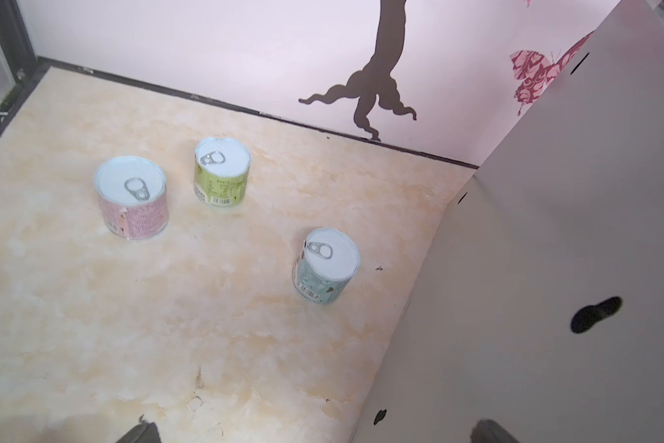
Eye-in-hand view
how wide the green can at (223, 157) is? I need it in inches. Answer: 2.7 in
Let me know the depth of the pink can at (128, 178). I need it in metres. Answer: 0.383 m
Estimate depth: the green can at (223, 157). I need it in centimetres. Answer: 44.8 cm
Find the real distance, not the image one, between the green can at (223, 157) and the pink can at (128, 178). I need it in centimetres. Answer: 12.1 cm
